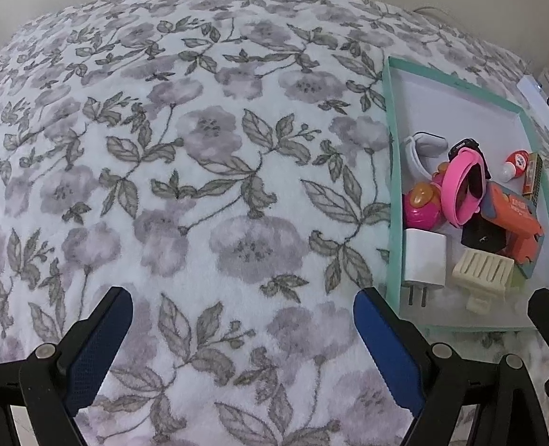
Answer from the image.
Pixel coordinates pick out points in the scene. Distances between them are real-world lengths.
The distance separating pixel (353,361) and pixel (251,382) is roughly 7.9 cm.
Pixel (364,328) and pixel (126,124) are 30.6 cm apart.
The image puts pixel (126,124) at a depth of 28.4 cm.
